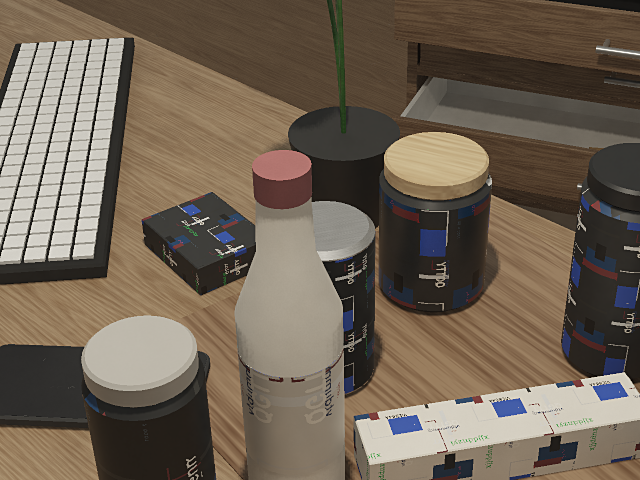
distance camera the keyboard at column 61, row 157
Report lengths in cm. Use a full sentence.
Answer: The keyboard at column 61, row 157 has a depth from the camera of 99.7 cm.
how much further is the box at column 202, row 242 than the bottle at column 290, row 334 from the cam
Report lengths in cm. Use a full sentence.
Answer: Seen from the camera, the box at column 202, row 242 lies further off than the bottle at column 290, row 334 by about 28.1 cm.
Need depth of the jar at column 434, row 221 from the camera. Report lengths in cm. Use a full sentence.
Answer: The distance between the lens and the jar at column 434, row 221 is 77.2 cm.
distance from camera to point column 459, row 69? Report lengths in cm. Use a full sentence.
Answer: Relative to the camera, point column 459, row 69 sits at a depth of 181.2 cm.
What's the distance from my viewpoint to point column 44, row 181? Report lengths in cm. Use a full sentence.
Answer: In this image, the depth of point column 44, row 181 is roughly 96.3 cm.
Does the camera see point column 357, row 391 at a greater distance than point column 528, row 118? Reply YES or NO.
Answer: NO
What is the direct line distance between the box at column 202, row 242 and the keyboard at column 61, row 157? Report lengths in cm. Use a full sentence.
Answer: Measured in 3D, the distance from the box at column 202, row 242 to the keyboard at column 61, row 157 is 21.0 cm.
